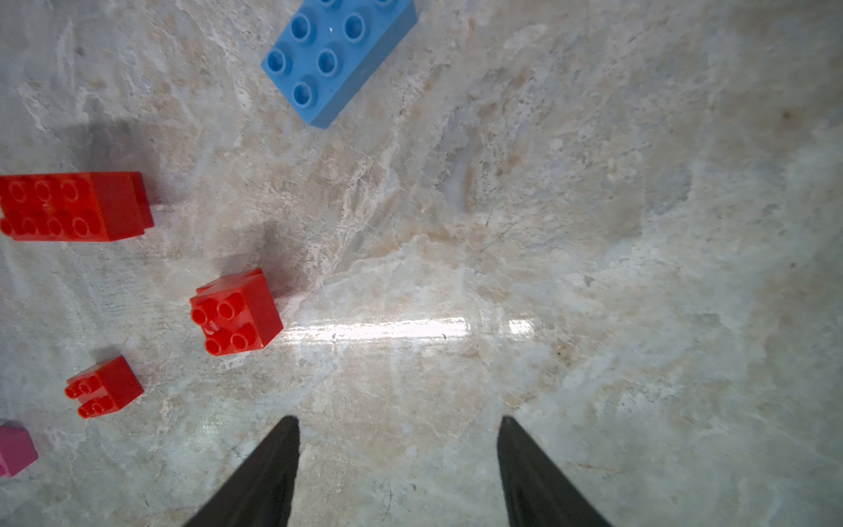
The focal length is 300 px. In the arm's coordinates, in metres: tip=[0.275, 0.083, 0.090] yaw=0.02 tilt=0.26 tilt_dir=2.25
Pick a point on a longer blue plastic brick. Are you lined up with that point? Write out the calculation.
Longer blue plastic brick: pixel (338, 39)
Going straight down, the gripper lands at: (428, 320)
Gap right in the picture ~ -0.037 m
Gap up in the picture ~ 0.126 m
Picture right, in the arm's axes = (cos(yaw), sin(yaw)) = (cos(0.02), sin(0.02)) = (1.000, 0.020)
Picture up, in the arm's axes = (-sin(yaw), cos(yaw)) = (-0.020, 1.000)
Move = gap right * picture right + gap up * picture up = -0.037 * (1.000, 0.020) + 0.126 * (-0.020, 1.000) = (-0.040, 0.125) m
New position = tip + move = (0.275, 0.083) + (-0.040, 0.125) = (0.235, 0.208) m
Distance to move = sqrt((-0.040)**2 + 0.125**2) = 0.131 m
Lined up (within 0.02 m)? 0.131 >= 0.02, so no
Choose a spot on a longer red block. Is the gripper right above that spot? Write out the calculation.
Longer red block: pixel (86, 205)
Going straight down, the gripper lands at: (428, 320)
Gap right in the picture ~ -0.165 m
Gap up in the picture ~ 0.061 m
Picture right, in the arm's axes = (cos(yaw), sin(yaw)) = (cos(0.02), sin(0.02)) = (1.000, 0.020)
Picture up, in the arm's axes = (-sin(yaw), cos(yaw)) = (-0.020, 1.000)
Move = gap right * picture right + gap up * picture up = -0.165 * (1.000, 0.020) + 0.061 * (-0.020, 1.000) = (-0.166, 0.058) m
New position = tip + move = (0.275, 0.083) + (-0.166, 0.058) = (0.109, 0.141) m
Distance to move = sqrt((-0.166)**2 + 0.058**2) = 0.176 m
Lined up (within 0.02 m)? 0.176 >= 0.02, so no
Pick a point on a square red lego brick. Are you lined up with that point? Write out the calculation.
Square red lego brick: pixel (235, 313)
Going straight down, the gripper lands at: (428, 320)
Gap right in the picture ~ -0.089 m
Gap up in the picture ~ 0.015 m
Picture right, in the arm's axes = (cos(yaw), sin(yaw)) = (cos(0.02), sin(0.02)) = (1.000, 0.020)
Picture up, in the arm's axes = (-sin(yaw), cos(yaw)) = (-0.020, 1.000)
Move = gap right * picture right + gap up * picture up = -0.089 * (1.000, 0.020) + 0.015 * (-0.020, 1.000) = (-0.089, 0.013) m
New position = tip + move = (0.275, 0.083) + (-0.089, 0.013) = (0.186, 0.096) m
Distance to move = sqrt((-0.089)**2 + 0.013**2) = 0.090 m
Lined up (within 0.02 m)? 0.090 >= 0.02, so no
